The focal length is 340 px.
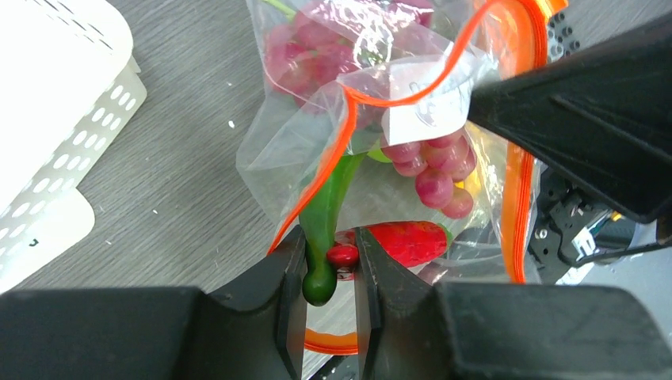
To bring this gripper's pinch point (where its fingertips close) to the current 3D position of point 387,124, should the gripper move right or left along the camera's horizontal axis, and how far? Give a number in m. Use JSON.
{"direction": "right", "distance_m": 0.022}

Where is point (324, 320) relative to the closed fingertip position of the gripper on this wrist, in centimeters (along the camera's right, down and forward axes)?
(-0.6, 8.6, 12.4)

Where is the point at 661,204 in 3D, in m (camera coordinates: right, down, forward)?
(0.111, 0.005, 0.116)

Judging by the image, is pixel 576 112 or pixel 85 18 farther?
pixel 85 18

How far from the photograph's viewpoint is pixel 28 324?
0.104 ft

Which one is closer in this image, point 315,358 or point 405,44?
point 405,44

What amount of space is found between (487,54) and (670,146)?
0.070 m

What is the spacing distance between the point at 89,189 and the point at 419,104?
0.219m

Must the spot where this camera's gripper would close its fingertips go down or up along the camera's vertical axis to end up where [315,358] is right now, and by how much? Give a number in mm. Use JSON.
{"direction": "down", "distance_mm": 115}

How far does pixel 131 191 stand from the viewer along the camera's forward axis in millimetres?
231

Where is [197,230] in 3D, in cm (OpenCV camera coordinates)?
(-9.9, 2.9, 24.4)

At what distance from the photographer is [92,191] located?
22.4cm

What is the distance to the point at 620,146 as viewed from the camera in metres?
0.122

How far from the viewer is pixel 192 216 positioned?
0.243 m

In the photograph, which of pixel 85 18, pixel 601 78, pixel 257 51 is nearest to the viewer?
pixel 601 78

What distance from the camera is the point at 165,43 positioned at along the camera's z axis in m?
0.237

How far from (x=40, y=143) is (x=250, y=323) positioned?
24.2 centimetres

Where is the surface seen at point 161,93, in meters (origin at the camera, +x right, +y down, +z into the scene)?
(-0.121, -0.068, 0.236)

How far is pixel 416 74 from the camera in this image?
0.125m

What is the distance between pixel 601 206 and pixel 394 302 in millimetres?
364

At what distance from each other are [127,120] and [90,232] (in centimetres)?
7.8

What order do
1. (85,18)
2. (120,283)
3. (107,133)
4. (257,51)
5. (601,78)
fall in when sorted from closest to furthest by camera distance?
(601,78)
(85,18)
(107,133)
(120,283)
(257,51)

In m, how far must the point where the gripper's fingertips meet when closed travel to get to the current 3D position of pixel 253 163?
0.112

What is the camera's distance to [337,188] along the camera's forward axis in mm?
135

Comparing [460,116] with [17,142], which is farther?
[17,142]

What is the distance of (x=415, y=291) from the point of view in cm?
7.8
